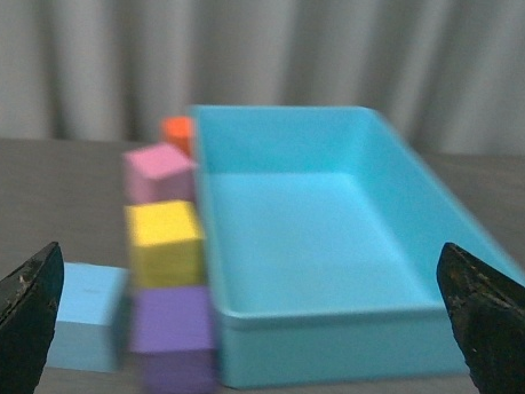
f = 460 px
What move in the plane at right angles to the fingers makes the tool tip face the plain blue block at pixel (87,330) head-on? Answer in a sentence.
Move 9.9 centimeters to the left and 22.5 centimeters down to align with the plain blue block at pixel (87,330).
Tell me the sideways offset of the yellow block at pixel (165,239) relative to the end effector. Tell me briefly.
4.5 centimeters to the left or so.
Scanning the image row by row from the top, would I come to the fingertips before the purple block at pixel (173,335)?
Yes.
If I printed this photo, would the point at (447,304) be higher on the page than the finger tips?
No.
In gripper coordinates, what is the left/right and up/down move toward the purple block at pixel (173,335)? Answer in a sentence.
To center the purple block at pixel (173,335) on the tool axis, the gripper moves 3.2 centimeters to the left and 22.0 centimeters down.
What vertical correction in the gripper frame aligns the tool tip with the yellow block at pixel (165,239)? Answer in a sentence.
For the arm to point straight at the yellow block at pixel (165,239), its up/down shift in the gripper's own frame is 21.3 centimeters down.
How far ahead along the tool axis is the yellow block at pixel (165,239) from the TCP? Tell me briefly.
Looks like 25.0 centimeters.
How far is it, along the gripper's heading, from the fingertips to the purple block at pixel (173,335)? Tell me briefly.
Estimated 15.1 centimeters.
